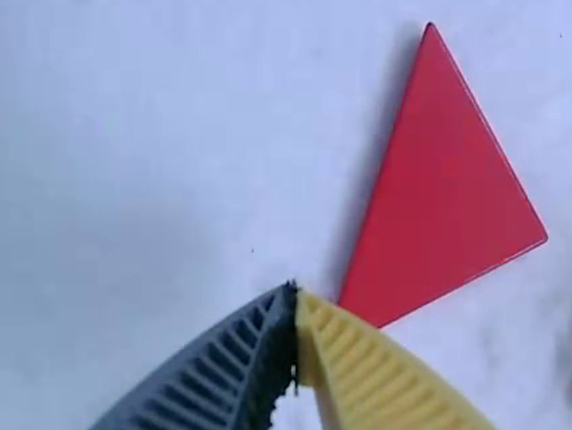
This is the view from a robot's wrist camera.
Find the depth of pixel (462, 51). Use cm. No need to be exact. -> Close to 16 cm.
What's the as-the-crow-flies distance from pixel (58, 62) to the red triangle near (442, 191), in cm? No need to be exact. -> Around 11 cm, point to point.
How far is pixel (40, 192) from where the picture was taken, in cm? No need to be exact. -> Its depth is about 17 cm.
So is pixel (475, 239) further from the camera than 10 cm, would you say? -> yes
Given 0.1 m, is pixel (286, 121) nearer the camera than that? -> no
